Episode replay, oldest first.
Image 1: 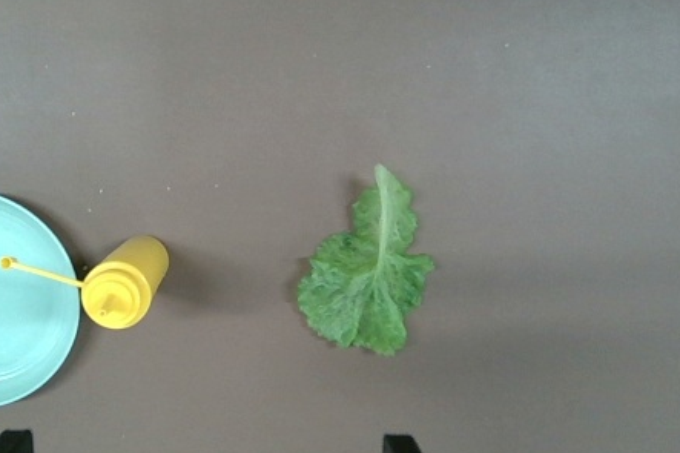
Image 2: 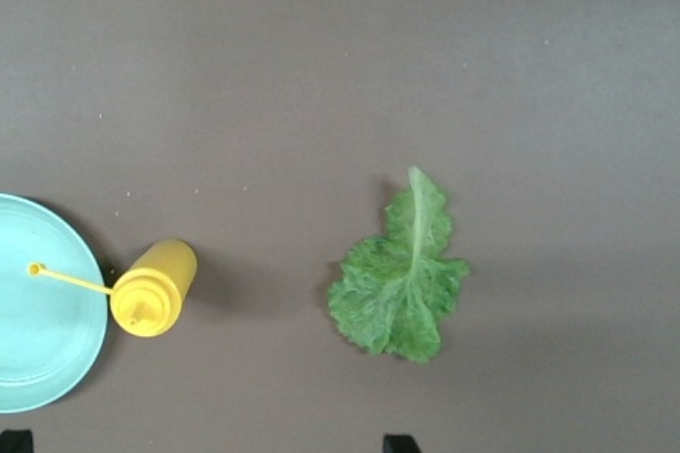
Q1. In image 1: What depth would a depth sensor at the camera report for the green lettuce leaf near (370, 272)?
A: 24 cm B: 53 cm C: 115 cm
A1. B

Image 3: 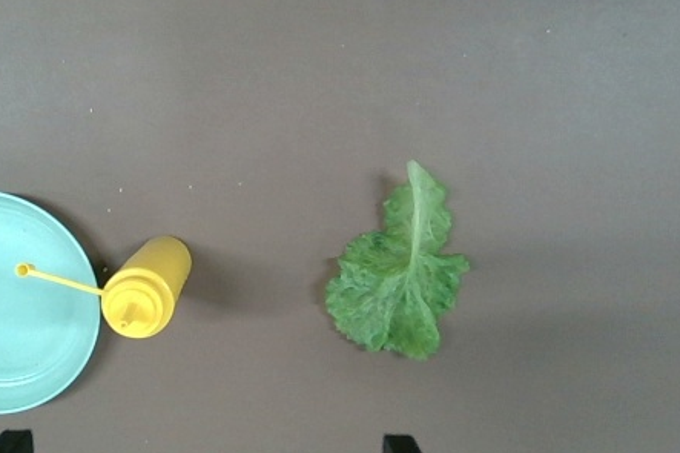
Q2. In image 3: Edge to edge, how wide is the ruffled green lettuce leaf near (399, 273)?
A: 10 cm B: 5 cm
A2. A

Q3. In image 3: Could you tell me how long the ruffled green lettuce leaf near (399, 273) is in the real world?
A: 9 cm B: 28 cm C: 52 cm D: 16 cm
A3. D

